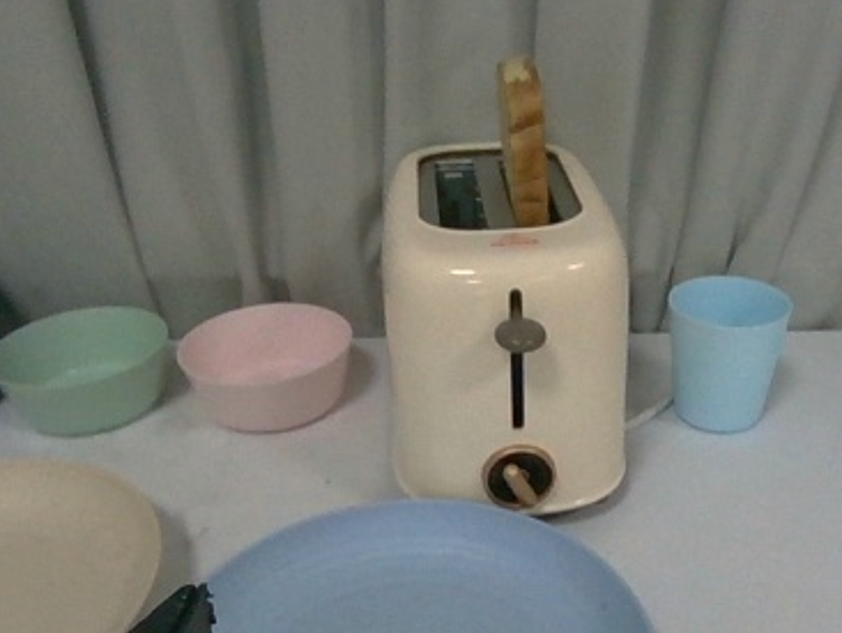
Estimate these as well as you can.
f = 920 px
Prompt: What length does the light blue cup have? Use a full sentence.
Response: At full length, the light blue cup measures close to 10.3 cm.

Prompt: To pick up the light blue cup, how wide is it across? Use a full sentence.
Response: The width across the light blue cup works out to 6.6 cm.

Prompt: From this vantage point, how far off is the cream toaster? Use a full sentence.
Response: The cream toaster is at a depth of 44.7 cm.

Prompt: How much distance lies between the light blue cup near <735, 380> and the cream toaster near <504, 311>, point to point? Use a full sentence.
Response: The actual distance between the light blue cup near <735, 380> and the cream toaster near <504, 311> is close to 19.7 cm.

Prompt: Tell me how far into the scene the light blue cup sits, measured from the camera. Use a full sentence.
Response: The distance between the lens and the light blue cup is 57.3 cm.

